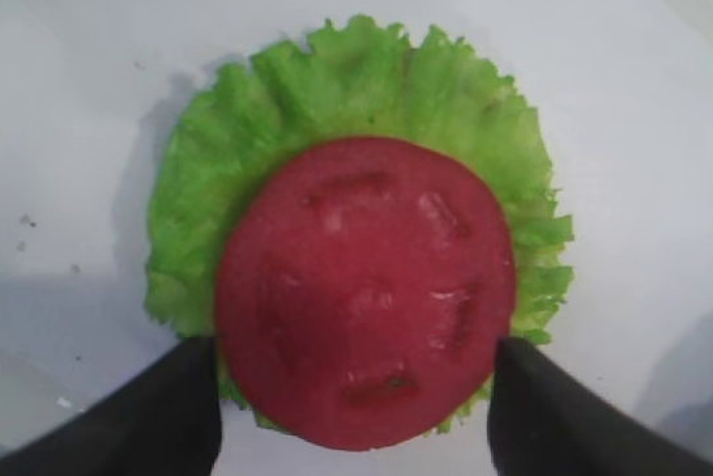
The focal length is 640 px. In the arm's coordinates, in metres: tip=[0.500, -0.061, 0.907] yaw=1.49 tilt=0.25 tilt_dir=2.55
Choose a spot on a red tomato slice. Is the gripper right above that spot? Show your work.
Red tomato slice: pixel (363, 294)
Where the gripper would land: (339, 332)
Error right in the picture ≈ 0.006 m
Error up in the picture ≈ 0.010 m
Picture right, in the arm's axes = (cos(yaw), sin(yaw)) = (cos(1.49), sin(1.49)) = (0.081, 0.997)
Picture up, in the arm's axes = (-sin(yaw), cos(yaw)) = (-0.997, 0.081)
Move = error right × picture right + error up × picture up = 0.006 × (0.081, 0.997) + 0.010 × (-0.997, 0.081) = (-0.009, 0.007) m
Target = tip + move = (0.500, -0.061) + (-0.009, 0.007) = (0.491, -0.054) m
Length of the move = √((-0.009)² + 0.007²) = 0.011 m
Lined up (within 0.02 m)? 0.011 < 0.02, so yes
